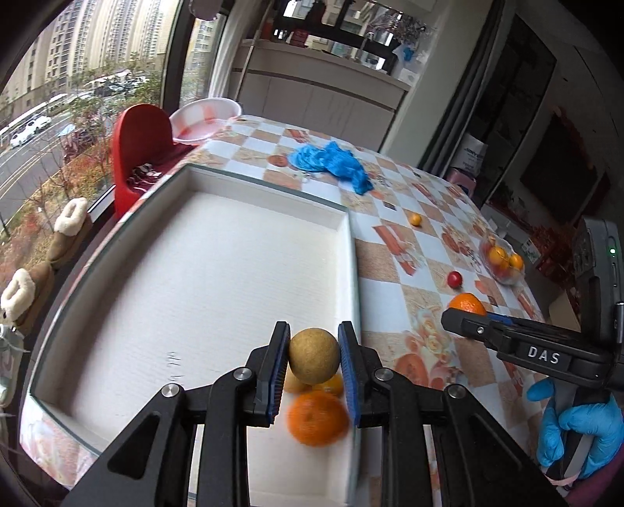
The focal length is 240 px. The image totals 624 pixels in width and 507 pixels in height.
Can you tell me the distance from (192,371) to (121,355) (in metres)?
0.057

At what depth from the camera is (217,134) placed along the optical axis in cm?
40.9

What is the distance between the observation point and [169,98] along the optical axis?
2.761 ft

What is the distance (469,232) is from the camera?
1.541ft

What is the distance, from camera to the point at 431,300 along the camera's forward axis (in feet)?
0.884

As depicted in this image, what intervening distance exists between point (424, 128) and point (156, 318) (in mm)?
1721

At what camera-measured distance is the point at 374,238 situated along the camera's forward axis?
0.317 metres

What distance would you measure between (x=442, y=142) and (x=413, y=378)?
5.633ft

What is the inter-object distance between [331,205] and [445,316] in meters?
0.178

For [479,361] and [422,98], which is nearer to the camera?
[479,361]

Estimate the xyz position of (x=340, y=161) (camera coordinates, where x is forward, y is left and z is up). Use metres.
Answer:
(0.405, -0.048, 0.191)

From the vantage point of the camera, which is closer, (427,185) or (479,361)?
(479,361)

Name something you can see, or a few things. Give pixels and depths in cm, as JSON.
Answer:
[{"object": "tan round fruit", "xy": [314, 361], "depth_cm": 10.0}, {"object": "white tray", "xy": [218, 250], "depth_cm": 21.7}, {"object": "red chair", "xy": [140, 137], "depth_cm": 59.7}]

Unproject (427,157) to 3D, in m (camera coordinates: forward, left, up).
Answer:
(1.450, -0.802, 0.778)

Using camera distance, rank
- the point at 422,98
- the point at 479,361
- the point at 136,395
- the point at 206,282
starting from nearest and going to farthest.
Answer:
the point at 136,395 < the point at 206,282 < the point at 479,361 < the point at 422,98

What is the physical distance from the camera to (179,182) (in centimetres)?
23.7

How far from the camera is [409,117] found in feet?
4.133

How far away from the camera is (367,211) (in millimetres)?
362
